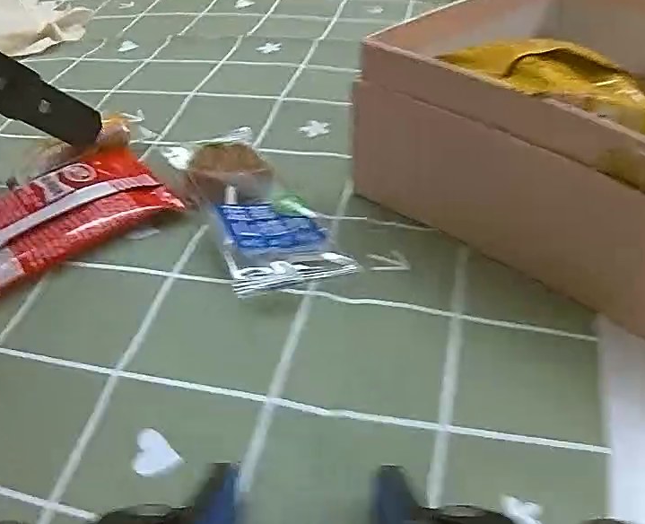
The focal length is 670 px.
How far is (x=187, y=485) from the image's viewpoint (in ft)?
0.552

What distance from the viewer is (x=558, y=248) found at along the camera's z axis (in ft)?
0.714

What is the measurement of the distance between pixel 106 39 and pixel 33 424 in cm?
33.3

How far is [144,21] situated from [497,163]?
0.342 meters

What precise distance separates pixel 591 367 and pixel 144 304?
14.9 cm

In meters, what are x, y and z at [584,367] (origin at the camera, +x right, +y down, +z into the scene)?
(0.083, 0.032, 0.199)

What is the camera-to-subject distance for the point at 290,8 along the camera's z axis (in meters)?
0.470

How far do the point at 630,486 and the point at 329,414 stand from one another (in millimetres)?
88

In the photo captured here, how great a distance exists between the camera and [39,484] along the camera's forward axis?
16.7cm

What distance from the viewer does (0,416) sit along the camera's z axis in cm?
18.6

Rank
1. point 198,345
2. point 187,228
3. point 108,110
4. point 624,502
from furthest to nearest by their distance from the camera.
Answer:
1. point 108,110
2. point 187,228
3. point 198,345
4. point 624,502

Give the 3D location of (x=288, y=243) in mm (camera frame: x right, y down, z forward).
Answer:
(-12, -7, 240)

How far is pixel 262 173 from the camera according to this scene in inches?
10.64

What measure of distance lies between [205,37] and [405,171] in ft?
0.793

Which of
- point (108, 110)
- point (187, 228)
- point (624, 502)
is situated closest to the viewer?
point (624, 502)

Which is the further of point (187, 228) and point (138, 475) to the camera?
point (187, 228)

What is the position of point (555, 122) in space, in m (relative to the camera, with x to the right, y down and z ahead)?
(0.073, -0.045, 0.198)

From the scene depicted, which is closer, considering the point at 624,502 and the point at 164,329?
the point at 624,502

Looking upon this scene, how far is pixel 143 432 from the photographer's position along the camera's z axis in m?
0.182

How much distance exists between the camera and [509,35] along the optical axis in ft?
1.029

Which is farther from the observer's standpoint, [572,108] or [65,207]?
[65,207]

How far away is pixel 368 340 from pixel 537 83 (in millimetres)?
106

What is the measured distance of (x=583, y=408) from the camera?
0.185 metres
